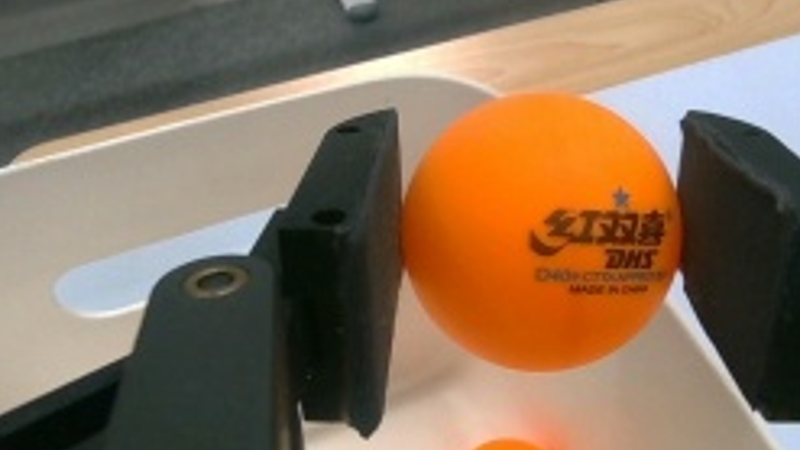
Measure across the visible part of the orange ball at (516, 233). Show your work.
Actual size ≈ 4.1 cm
Endpoints: (406, 233), (678, 233)
Size in the image = 678 − 406 = 272 px
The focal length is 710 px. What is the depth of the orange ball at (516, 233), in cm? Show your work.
Depth = focal length × actual size ÷ size in the image = 710 × 4.1 ÷ 272 = 10.7 cm
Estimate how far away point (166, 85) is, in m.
1.402
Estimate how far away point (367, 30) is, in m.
1.540
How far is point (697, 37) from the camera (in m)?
0.480
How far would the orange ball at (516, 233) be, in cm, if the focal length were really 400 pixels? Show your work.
Depth = focal length × actual size ÷ size in the image = 400 × 4.1 ÷ 272 = 6.0 cm
